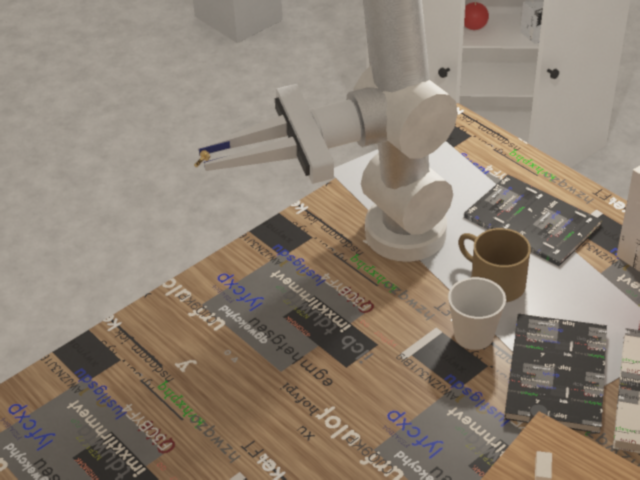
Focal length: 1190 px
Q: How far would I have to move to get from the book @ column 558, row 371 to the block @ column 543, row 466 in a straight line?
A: 36 cm
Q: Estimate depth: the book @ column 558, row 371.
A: 167 cm
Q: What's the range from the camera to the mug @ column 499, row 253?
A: 184 cm
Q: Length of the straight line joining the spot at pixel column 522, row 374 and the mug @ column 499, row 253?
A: 24 cm
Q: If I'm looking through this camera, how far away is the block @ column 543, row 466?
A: 133 cm
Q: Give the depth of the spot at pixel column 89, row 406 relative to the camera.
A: 168 cm
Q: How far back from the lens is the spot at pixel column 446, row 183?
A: 181 cm
